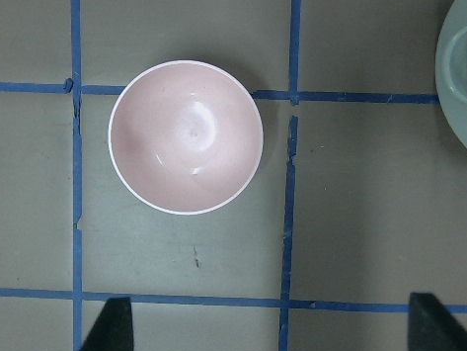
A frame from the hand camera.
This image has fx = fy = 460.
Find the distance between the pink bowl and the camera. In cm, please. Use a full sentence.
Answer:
From the look of it, the pink bowl is 50.1 centimeters from the camera.
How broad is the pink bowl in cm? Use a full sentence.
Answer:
The pink bowl is roughly 15.0 centimeters across.
